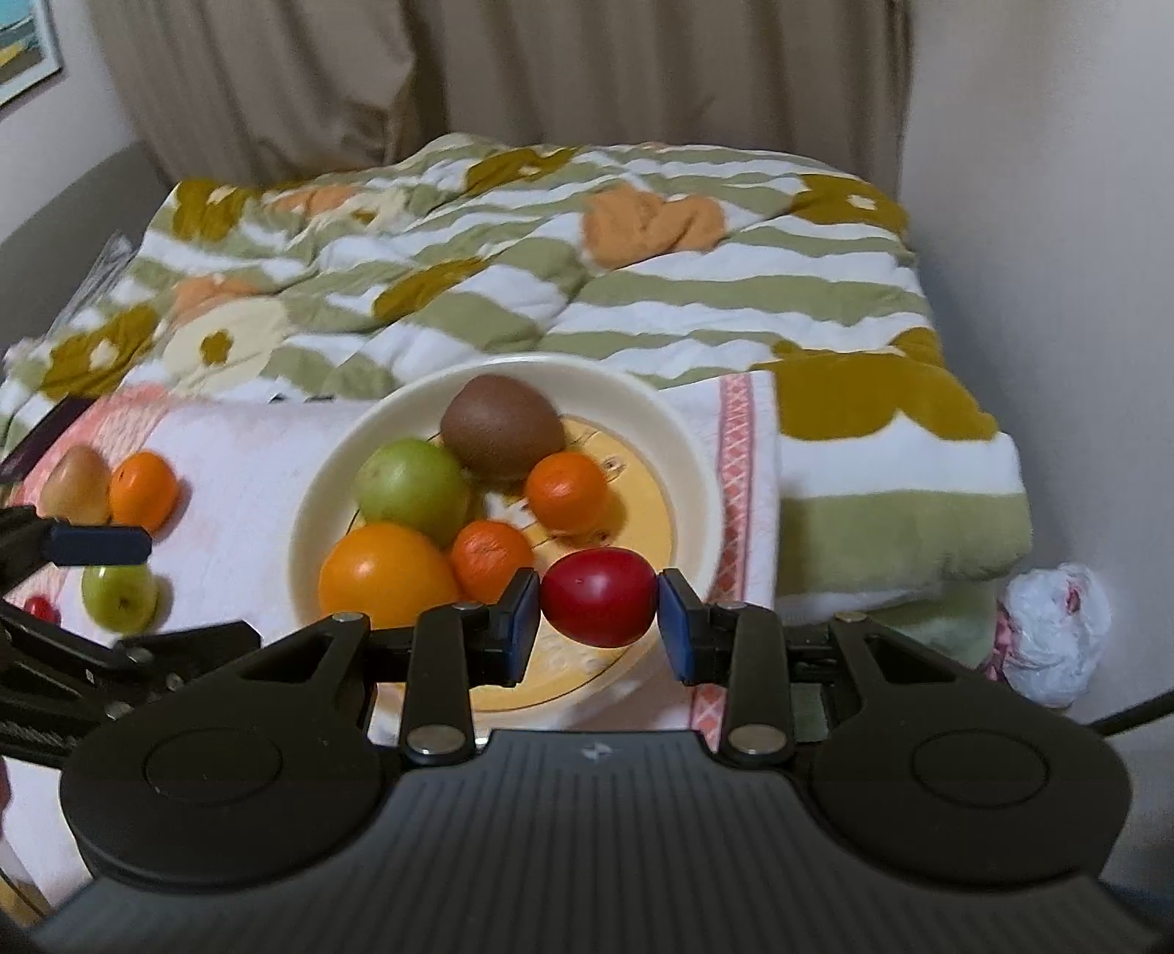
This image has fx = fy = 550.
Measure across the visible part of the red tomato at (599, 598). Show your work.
True span: about 2.6 cm
Edge pixels: (599, 548), (599, 647)
Span in pixels = 647 - 548 = 99 px
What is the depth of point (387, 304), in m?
0.728
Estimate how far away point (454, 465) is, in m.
0.241
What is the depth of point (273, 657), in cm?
7.4
